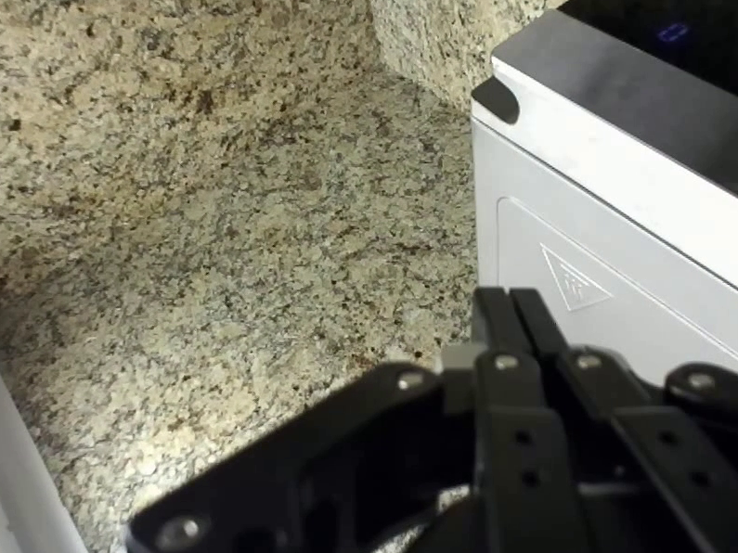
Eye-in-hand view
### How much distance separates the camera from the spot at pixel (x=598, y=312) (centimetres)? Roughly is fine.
31 cm

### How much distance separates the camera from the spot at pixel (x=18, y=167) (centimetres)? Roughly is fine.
67 cm

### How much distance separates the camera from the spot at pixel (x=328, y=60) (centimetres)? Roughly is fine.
84 cm

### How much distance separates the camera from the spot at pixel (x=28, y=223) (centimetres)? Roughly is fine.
71 cm

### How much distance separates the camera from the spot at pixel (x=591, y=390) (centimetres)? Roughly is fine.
12 cm

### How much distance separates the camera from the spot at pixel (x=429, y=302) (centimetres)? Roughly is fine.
66 cm

